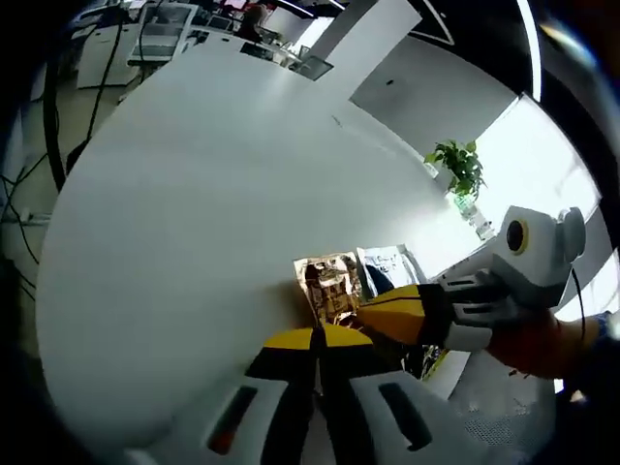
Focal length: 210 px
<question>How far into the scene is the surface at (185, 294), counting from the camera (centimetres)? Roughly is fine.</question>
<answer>Roughly 9 centimetres from the viewpoint.</answer>
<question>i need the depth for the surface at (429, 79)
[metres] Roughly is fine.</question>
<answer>It's 2.10 metres away.</answer>
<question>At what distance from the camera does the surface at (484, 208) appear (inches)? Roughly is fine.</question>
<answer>About 70 inches.</answer>
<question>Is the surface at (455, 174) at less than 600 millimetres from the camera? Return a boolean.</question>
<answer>False</answer>
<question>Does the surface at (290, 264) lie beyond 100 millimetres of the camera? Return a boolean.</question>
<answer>True</answer>
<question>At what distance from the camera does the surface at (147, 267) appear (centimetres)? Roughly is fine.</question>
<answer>The camera is 9 centimetres from the surface at (147, 267).</answer>
